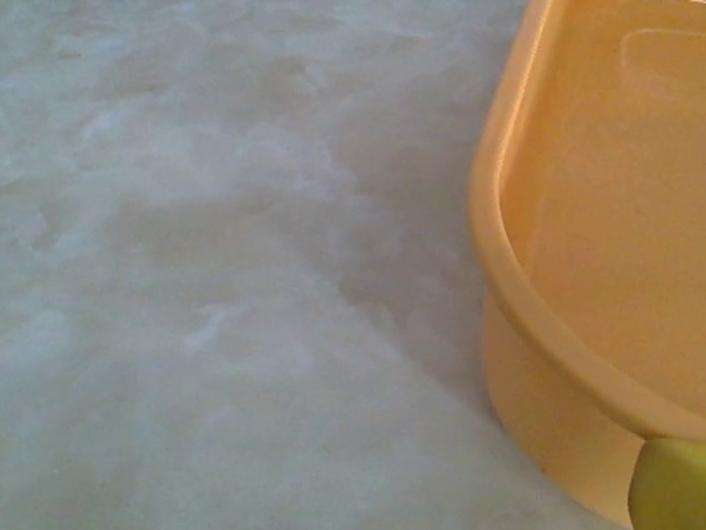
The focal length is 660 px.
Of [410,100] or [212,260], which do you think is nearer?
[212,260]

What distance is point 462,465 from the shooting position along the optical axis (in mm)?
156

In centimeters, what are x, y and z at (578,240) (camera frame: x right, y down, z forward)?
(6.5, -0.7, 19.5)

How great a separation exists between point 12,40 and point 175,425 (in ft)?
0.701

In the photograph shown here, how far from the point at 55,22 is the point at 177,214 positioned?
148mm

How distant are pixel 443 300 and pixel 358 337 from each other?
0.026 m

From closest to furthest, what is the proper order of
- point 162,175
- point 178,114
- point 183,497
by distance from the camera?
1. point 183,497
2. point 162,175
3. point 178,114

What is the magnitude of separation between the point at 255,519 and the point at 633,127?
6.79 inches

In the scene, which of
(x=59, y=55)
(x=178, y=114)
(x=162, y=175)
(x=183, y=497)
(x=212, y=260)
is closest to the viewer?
(x=183, y=497)

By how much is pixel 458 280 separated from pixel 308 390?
0.053m

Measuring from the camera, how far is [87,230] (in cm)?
20.7

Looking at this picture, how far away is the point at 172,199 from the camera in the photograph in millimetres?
215

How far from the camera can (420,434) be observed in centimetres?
16.1

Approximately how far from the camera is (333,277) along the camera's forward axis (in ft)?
0.637

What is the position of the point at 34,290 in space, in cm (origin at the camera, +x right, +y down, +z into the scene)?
(-9.7, 0.8, 19.2)

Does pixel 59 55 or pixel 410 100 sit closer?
pixel 410 100

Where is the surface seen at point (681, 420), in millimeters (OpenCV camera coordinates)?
(47, 22, 98)

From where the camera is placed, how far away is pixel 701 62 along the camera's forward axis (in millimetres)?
245

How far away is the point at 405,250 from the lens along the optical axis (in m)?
0.199

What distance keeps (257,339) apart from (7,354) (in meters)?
0.071

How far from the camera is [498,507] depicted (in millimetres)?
150

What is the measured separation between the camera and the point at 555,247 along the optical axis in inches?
7.64

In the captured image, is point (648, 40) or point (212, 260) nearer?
point (212, 260)
